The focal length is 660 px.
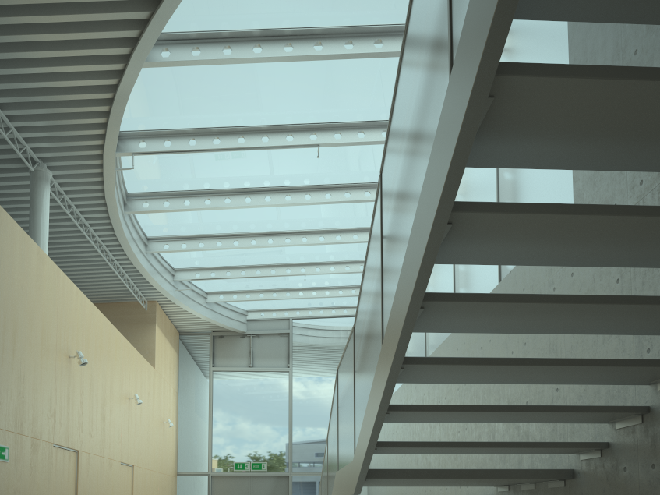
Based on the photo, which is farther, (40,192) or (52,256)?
(52,256)

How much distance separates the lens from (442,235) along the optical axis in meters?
2.40

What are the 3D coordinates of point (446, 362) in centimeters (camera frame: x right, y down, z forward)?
(57, 53, 320)

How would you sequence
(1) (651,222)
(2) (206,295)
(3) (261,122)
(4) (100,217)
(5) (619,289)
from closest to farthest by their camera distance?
1. (1) (651,222)
2. (5) (619,289)
3. (3) (261,122)
4. (4) (100,217)
5. (2) (206,295)

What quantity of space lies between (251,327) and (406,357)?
13.9m

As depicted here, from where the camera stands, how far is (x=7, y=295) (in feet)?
21.1

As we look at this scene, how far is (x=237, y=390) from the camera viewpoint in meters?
16.2

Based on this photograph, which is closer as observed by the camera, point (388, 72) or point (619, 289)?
point (619, 289)

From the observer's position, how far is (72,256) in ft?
36.5

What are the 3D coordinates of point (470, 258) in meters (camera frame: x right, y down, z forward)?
(0.56, 0.05, 2.79)

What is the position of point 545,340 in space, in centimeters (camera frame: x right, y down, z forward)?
(171, 71, 528)

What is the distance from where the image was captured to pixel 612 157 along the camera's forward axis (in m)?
2.40

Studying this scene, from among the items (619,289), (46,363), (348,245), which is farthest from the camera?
(348,245)

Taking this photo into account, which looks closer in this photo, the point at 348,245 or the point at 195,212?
the point at 195,212

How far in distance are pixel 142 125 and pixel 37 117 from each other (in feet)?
4.67

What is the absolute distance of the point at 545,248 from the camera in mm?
2698

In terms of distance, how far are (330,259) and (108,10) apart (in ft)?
26.5

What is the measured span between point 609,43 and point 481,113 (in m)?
3.23

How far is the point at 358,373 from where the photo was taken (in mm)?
4560

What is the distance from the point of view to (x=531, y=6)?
2.02 metres

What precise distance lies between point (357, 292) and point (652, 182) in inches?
459

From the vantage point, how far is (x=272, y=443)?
1576cm

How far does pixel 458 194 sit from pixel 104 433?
5842mm
